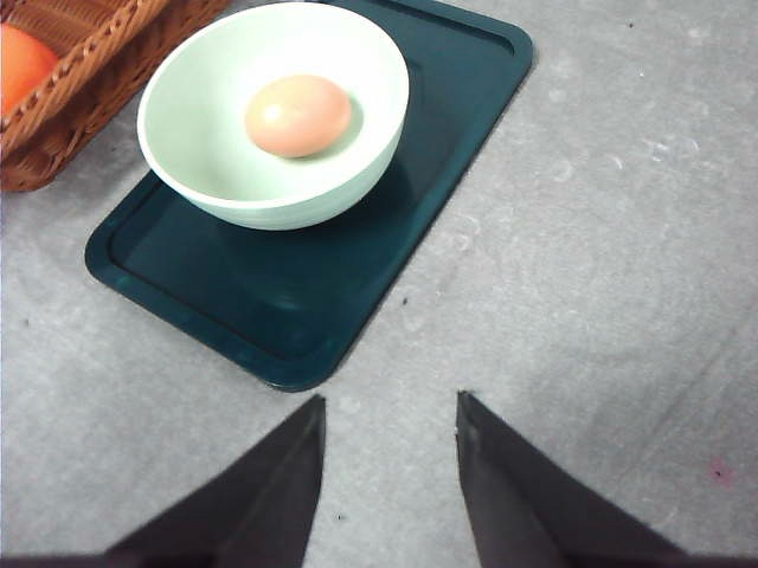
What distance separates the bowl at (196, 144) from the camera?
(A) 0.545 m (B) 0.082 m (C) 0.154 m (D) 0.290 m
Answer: (D)
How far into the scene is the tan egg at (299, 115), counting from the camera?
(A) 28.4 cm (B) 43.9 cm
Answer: (A)
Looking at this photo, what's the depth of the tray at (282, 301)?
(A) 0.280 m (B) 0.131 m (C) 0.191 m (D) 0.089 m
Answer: (A)
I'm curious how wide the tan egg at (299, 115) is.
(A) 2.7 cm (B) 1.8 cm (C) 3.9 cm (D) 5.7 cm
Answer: (D)
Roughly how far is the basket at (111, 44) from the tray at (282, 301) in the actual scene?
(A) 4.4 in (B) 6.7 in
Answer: (B)
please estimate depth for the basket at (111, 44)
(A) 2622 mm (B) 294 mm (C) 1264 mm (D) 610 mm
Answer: (B)
